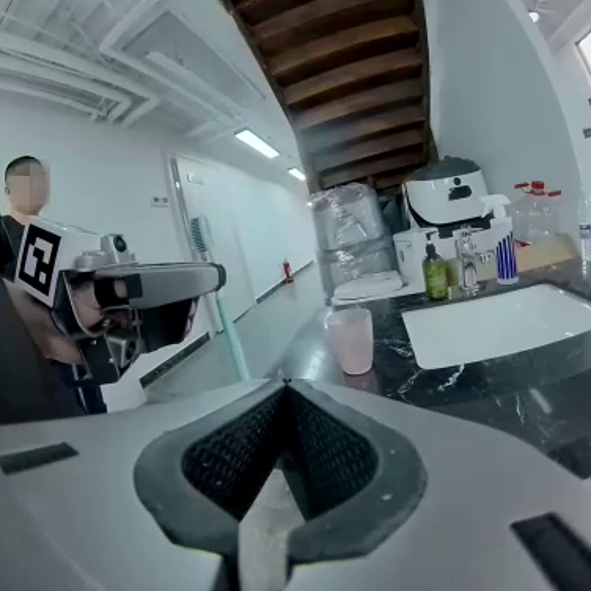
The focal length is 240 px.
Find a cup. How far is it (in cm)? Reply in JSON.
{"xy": [348, 338], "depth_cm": 35.9}
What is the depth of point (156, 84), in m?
1.566
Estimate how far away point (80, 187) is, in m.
1.369
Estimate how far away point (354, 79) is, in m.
1.524
